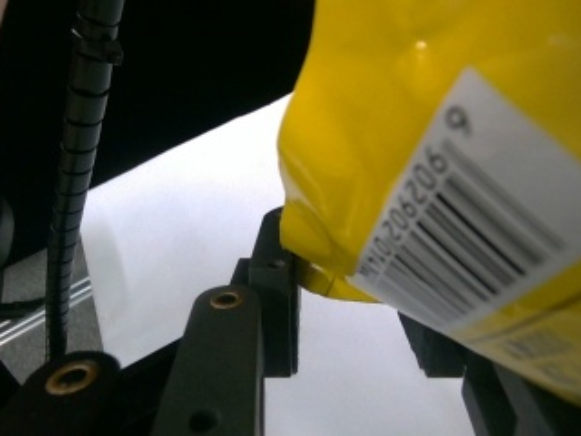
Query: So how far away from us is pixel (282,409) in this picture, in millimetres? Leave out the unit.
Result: 217
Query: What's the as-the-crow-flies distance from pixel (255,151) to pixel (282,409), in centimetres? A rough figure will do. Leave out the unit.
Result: 23
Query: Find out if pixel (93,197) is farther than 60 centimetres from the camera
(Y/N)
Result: N
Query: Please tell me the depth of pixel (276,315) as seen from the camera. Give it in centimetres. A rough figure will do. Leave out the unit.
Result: 8
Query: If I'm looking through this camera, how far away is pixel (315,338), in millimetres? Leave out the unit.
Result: 239
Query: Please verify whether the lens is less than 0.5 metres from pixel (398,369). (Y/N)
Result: Y
